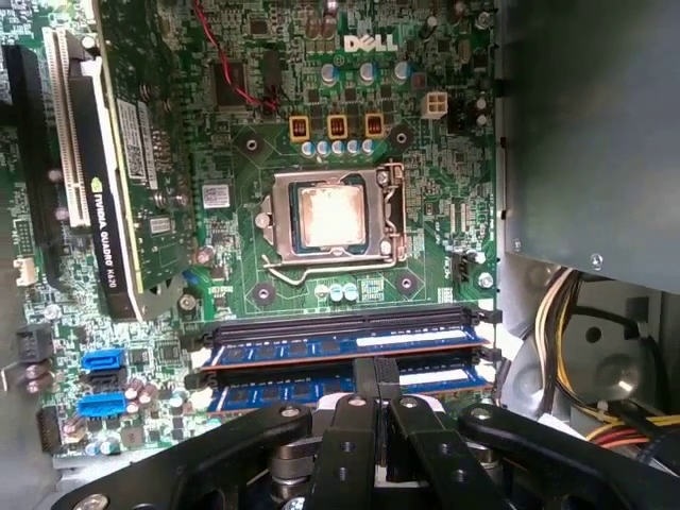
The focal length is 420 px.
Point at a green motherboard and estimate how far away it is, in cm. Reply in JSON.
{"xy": [329, 188], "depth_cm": 20.8}
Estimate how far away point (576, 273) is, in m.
0.22
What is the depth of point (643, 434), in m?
0.20
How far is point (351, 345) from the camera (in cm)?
20.5
